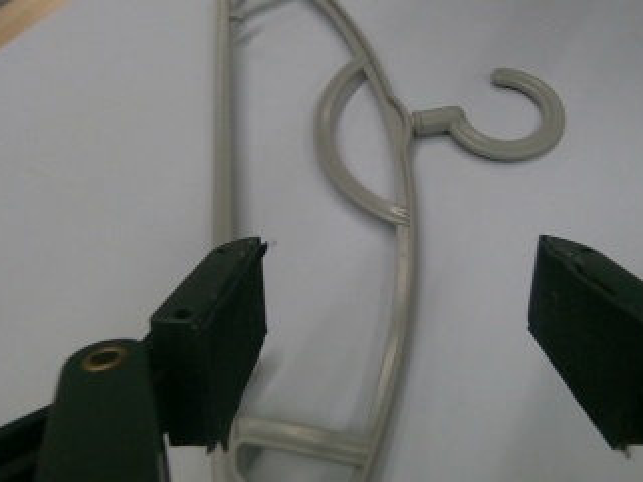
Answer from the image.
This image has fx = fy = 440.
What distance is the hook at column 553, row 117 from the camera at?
Maybe 220 mm.
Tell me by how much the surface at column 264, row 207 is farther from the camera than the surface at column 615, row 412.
Roughly 157 mm.
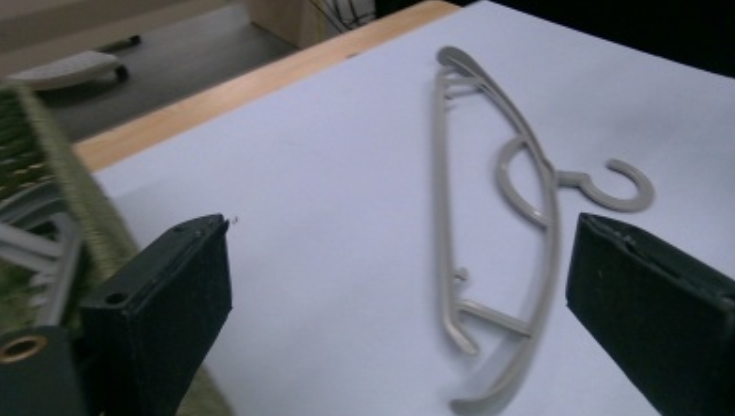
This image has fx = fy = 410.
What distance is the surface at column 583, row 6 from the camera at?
Maybe 911 mm.
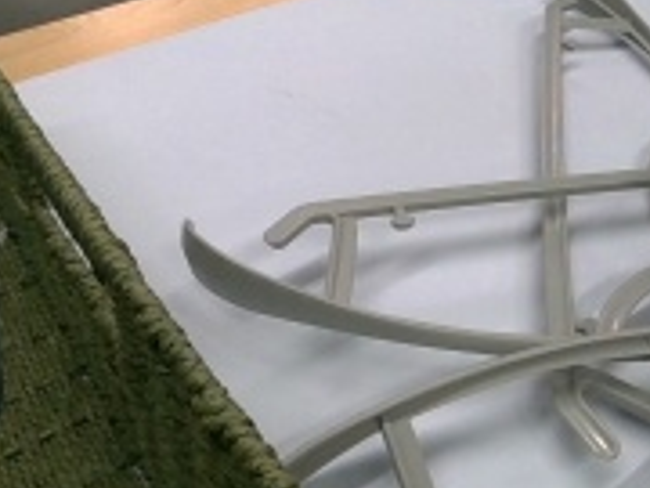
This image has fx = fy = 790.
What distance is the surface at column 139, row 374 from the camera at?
Maybe 203 mm.
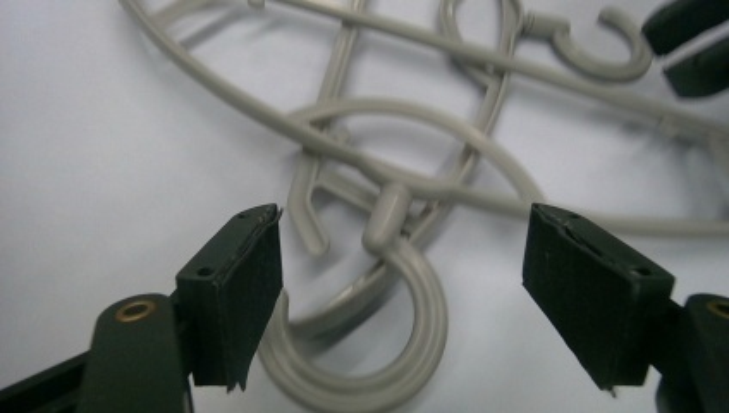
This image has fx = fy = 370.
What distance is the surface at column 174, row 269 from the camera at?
Maybe 156 mm.
